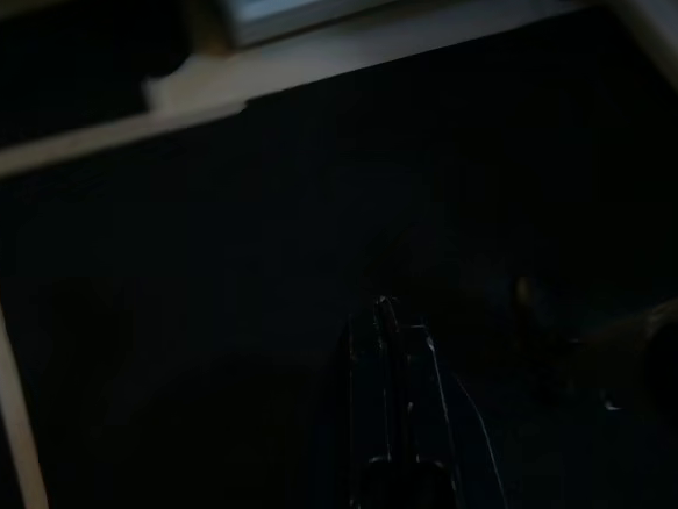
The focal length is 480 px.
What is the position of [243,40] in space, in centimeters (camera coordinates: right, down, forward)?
(-11.6, -26.1, 56.8)

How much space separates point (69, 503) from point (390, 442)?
0.666 metres

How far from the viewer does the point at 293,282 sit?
23.32 inches

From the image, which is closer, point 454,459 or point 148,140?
point 454,459

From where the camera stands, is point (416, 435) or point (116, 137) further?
point (116, 137)

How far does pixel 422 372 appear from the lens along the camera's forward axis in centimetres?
8.0

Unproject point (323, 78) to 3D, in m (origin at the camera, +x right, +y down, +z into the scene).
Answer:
(-0.020, -0.226, 0.603)

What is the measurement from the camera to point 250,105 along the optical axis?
0.601 metres

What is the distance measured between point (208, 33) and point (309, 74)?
143mm

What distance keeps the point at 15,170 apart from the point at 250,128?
0.304m

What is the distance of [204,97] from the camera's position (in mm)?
603

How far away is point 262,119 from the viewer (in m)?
0.601

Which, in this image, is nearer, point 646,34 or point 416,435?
point 416,435

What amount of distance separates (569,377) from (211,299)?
0.448 metres

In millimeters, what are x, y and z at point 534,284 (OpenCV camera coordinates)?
(248, 38, 595)

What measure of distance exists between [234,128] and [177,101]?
0.082 metres

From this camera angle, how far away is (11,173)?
1.946 feet

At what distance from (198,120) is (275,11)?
0.165 meters

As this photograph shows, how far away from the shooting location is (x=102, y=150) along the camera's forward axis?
0.597 metres

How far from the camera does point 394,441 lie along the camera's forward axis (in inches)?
2.73

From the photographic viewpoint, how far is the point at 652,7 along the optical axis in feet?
1.743
